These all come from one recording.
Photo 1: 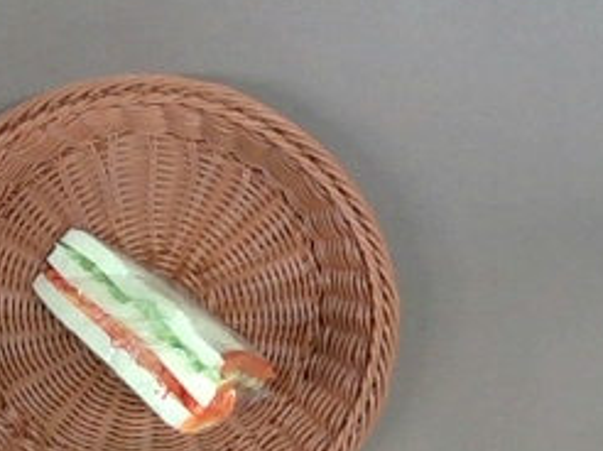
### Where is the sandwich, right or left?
Left

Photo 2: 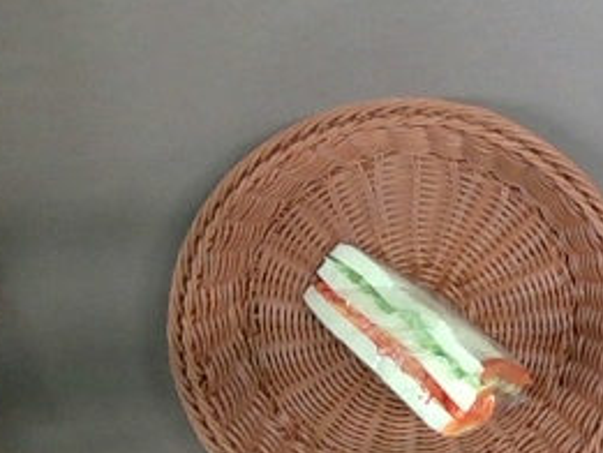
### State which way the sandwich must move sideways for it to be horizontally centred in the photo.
Left

